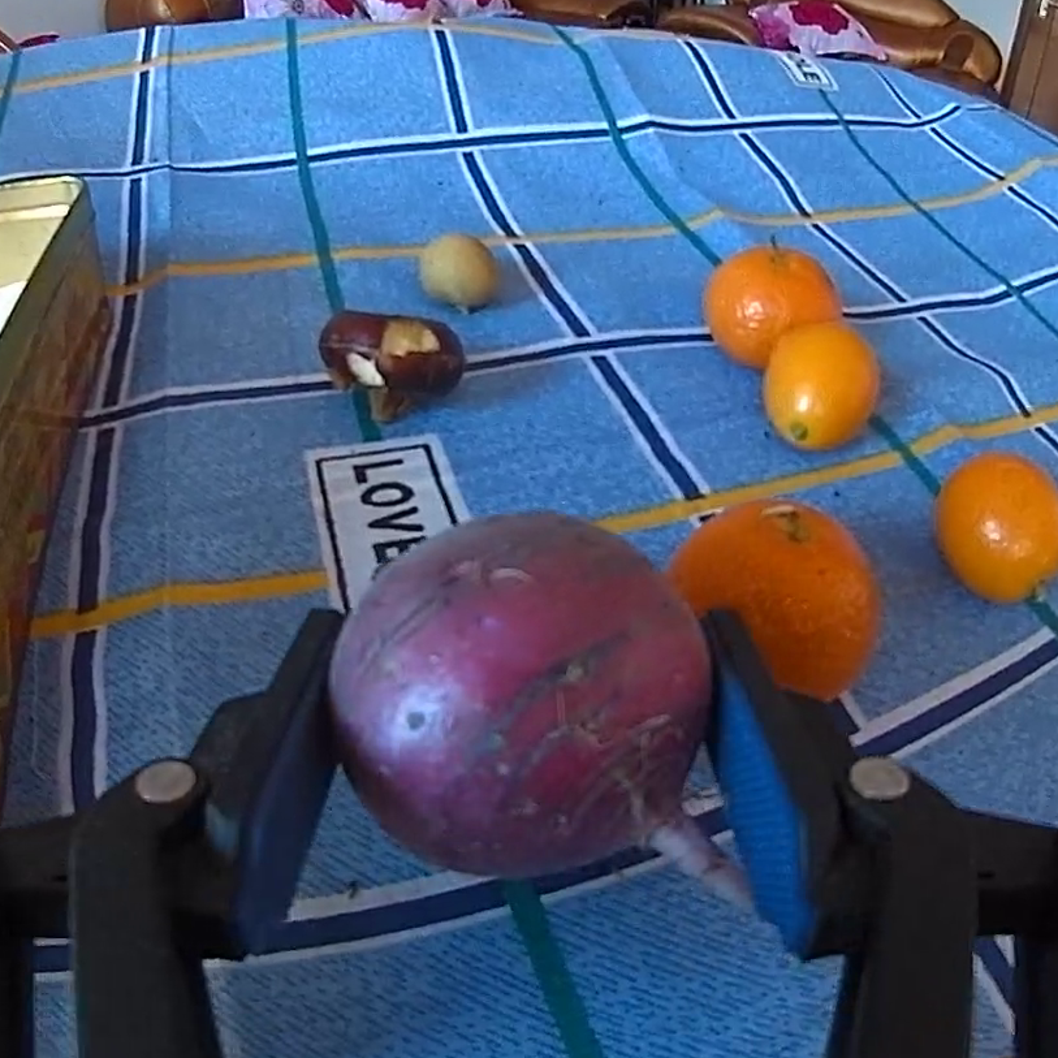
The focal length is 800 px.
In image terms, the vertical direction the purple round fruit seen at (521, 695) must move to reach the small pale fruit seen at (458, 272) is up.
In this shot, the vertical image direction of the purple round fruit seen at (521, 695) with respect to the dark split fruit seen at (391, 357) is down.
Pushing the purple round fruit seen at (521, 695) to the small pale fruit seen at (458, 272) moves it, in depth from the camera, farther
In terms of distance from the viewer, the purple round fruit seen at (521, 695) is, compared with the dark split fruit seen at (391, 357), closer.
